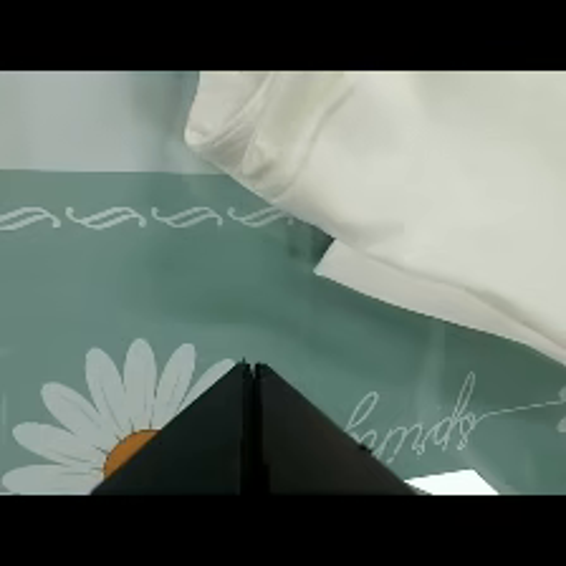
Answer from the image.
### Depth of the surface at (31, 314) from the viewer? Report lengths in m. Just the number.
0.242

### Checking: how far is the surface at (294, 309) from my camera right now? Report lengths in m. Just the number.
0.287

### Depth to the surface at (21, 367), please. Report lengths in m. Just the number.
0.243

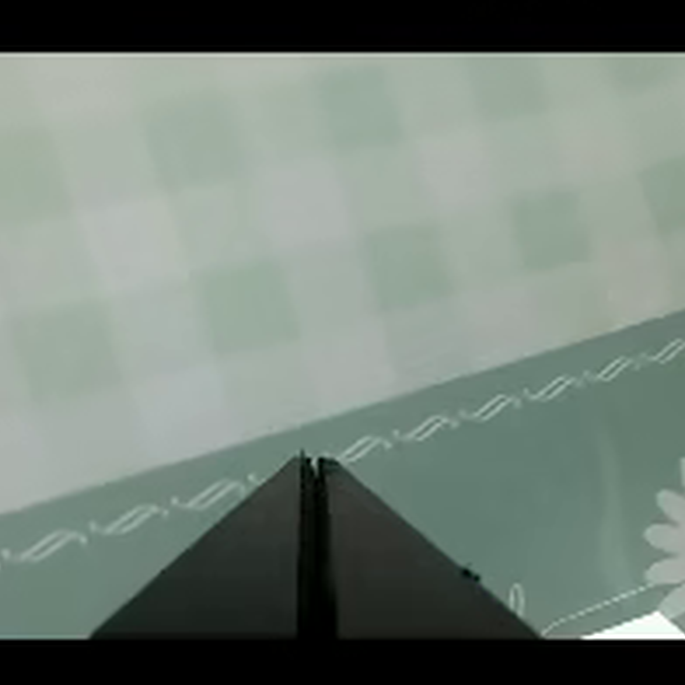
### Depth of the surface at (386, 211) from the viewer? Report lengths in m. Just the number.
0.382

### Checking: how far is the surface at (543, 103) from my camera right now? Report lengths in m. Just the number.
0.410

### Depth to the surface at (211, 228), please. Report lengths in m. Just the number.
0.358

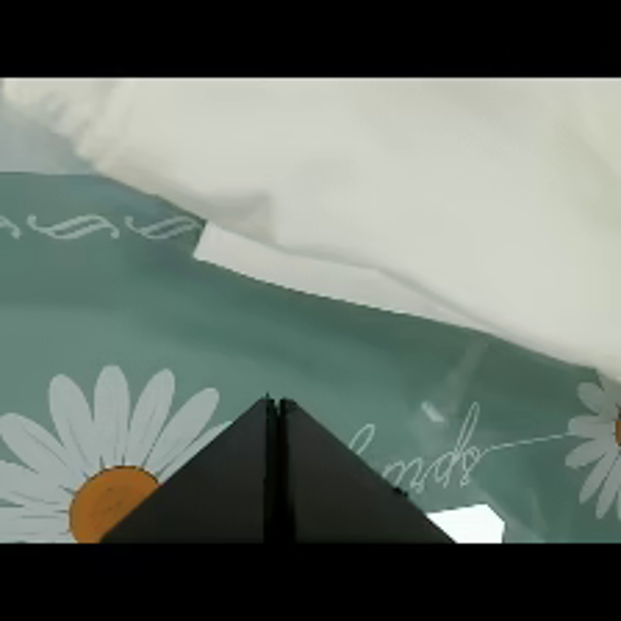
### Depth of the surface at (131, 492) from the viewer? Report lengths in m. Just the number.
0.265

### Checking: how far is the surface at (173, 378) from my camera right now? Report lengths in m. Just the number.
0.266

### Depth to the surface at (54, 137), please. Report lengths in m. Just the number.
0.233

